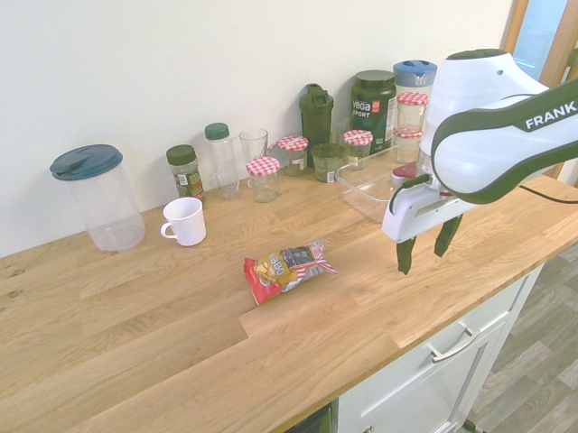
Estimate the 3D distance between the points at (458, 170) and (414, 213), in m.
0.16
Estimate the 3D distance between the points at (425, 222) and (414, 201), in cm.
5.9
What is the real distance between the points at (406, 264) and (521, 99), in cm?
30.2
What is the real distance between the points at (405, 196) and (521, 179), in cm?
17.4
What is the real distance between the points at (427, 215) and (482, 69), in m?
0.21
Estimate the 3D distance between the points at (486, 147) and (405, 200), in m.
0.17
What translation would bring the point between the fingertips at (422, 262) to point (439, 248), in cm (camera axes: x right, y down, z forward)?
3.4, -2.4, 0.8
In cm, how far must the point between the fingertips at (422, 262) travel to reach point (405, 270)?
5.1
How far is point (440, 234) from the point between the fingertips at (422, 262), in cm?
5.8
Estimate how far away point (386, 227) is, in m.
0.53
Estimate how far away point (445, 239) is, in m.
0.62
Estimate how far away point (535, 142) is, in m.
0.31
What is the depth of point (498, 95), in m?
0.41
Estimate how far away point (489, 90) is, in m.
0.41
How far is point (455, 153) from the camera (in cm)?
35.7
